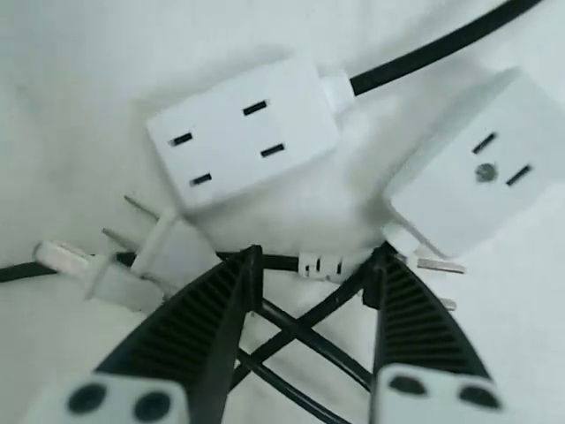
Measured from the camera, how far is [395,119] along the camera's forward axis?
0.122 metres

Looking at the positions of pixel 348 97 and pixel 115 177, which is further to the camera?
pixel 115 177

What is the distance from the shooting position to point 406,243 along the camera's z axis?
0.119 meters

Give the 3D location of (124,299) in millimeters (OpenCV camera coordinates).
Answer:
(-56, 34, 148)

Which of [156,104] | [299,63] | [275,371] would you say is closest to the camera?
[299,63]

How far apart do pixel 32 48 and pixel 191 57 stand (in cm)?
5.1

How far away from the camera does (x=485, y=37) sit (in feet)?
0.372

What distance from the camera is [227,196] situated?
115mm

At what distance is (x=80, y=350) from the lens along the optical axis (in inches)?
6.43

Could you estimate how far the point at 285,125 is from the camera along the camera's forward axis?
10.7 centimetres

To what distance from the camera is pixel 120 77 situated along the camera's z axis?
0.125 meters

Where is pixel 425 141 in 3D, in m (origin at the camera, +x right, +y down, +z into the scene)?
(0.045, -0.020, 0.123)

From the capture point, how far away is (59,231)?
146mm

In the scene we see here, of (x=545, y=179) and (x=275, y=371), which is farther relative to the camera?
(x=275, y=371)

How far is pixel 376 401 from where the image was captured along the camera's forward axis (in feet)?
0.237

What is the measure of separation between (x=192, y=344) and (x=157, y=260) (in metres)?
0.058

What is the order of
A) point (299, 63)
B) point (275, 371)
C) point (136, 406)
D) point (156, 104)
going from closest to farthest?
point (136, 406)
point (299, 63)
point (156, 104)
point (275, 371)

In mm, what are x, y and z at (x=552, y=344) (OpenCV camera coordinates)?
(99, 49, 144)

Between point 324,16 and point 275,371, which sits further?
point 275,371

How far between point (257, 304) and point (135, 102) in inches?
2.92

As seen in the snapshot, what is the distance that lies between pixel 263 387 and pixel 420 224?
3.77 inches

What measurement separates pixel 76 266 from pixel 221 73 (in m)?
0.078

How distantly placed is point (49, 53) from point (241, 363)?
0.126m
